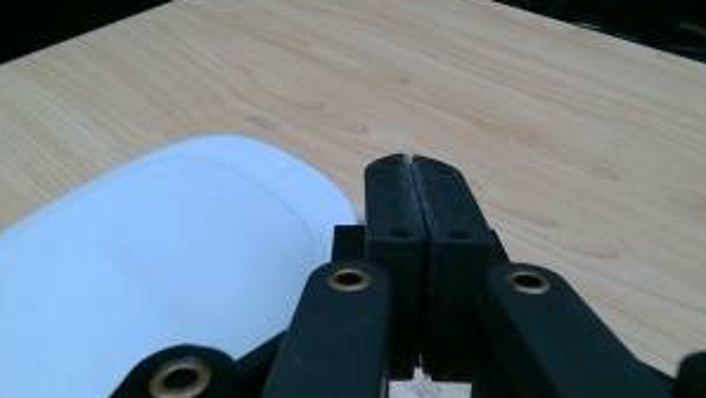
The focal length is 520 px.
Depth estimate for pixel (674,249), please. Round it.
26 cm
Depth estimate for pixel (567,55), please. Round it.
41 cm
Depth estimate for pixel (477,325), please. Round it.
8 cm
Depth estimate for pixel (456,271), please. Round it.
8 cm
